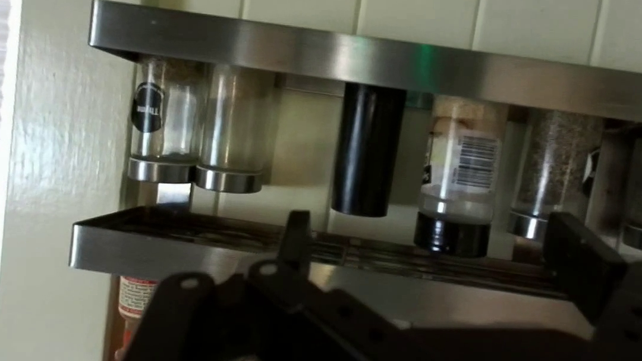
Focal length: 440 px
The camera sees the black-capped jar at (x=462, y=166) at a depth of 0.242 metres.
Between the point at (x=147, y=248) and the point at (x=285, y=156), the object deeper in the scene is the point at (x=285, y=156).
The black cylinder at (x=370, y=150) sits 0.271 metres from the camera.
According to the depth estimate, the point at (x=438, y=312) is 0.238 metres from the camera.
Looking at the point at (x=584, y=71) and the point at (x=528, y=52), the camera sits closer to the point at (x=584, y=71).
